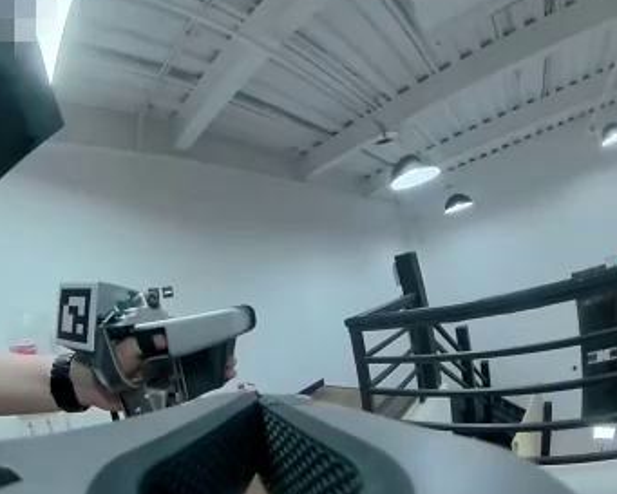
Estimate depth: the surface at (64, 111). [feet]
Answer:
5.1 feet
Who is nearer to the camera, the surface at (53, 201) or the surface at (246, 261)?
Answer:
the surface at (53, 201)
Between the surface at (64, 111) and the surface at (304, 181), what's the distance? [feet]
Answer:
9.4 feet
What distance is there between the surface at (28, 241) and the surface at (332, 180)? [feet]
Answer:
12.6 feet
Find the difference in distance from the camera, the surface at (332, 180) versus the surface at (28, 241). [feet]
Answer:
9.6 feet
Report the depth value at the surface at (304, 181). [feet]
Answer:
12.1 feet
Estimate the camera's range to the surface at (337, 160). [feet]
Answer:
11.3 feet
